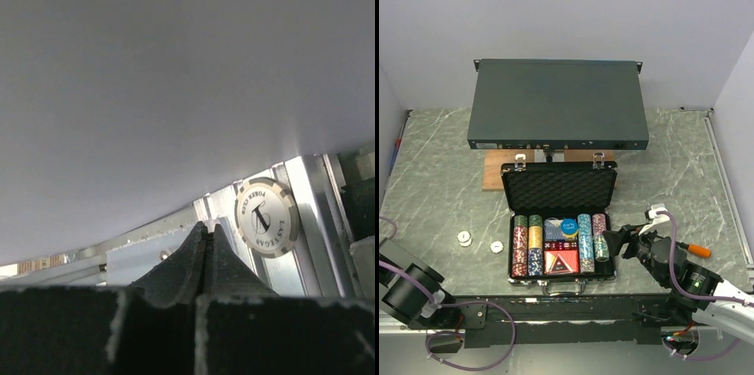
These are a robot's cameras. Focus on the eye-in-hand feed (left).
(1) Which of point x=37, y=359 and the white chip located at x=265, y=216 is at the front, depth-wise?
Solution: I'd say point x=37, y=359.
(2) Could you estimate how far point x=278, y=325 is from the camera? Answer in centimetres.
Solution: Somewhere near 3.1 centimetres.
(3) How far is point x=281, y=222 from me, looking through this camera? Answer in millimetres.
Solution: 156 millimetres.
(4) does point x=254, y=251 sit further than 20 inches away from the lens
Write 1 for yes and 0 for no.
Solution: 0
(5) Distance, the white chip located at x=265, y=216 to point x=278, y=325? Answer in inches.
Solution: Best guess: 5.4 inches.
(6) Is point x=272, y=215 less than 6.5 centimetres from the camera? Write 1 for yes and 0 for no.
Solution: 0
